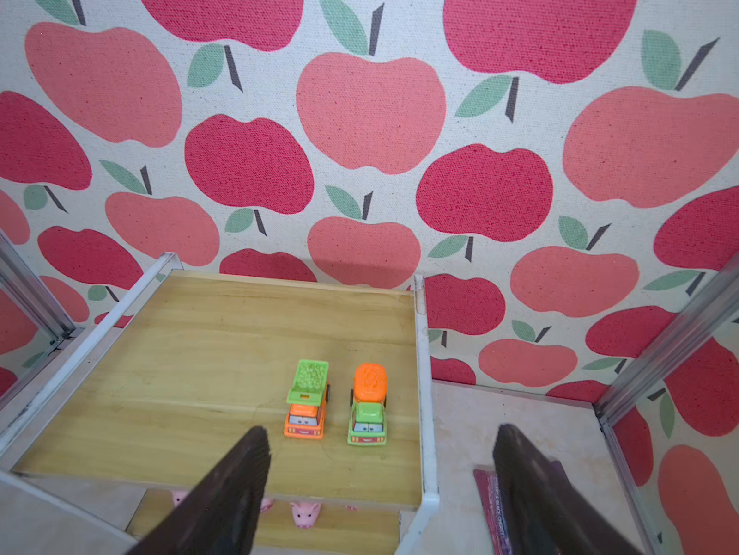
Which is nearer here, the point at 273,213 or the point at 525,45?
the point at 525,45

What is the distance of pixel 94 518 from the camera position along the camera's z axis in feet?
0.96

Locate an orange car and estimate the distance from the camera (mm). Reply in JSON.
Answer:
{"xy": [305, 409], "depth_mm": 234}

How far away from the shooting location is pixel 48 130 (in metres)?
0.45

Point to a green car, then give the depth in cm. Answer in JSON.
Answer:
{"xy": [367, 409], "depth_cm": 23.2}

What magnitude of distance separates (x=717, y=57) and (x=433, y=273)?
0.39 meters

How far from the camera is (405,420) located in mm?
259

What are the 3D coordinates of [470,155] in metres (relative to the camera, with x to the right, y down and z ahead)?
(0.135, -0.151, 0.398)

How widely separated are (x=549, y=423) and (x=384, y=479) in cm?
52.4

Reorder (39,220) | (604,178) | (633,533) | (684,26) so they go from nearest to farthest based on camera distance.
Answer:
(684,26)
(604,178)
(633,533)
(39,220)

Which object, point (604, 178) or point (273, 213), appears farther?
point (273, 213)

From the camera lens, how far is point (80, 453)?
23.6 cm

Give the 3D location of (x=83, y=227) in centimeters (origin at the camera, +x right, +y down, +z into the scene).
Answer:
(-49.5, -8.2, 55.5)

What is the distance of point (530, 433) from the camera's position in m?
0.59

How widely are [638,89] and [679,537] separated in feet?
2.07

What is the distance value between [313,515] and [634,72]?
565 mm

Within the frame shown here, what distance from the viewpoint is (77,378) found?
0.27m

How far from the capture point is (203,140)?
43.4 centimetres

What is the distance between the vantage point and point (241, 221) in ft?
1.67
